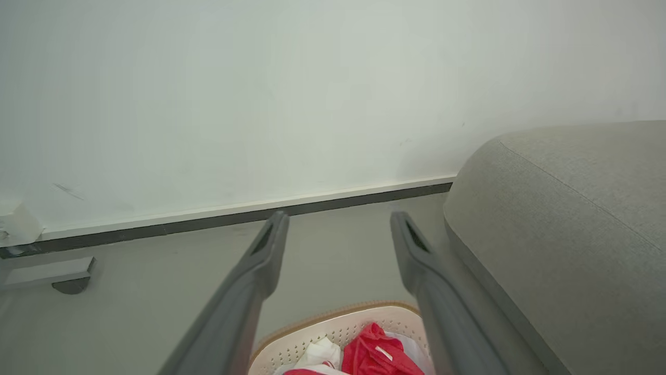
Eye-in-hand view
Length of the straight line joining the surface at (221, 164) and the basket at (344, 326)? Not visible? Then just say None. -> 0.464 m
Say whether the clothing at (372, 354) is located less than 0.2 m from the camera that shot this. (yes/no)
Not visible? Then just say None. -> No
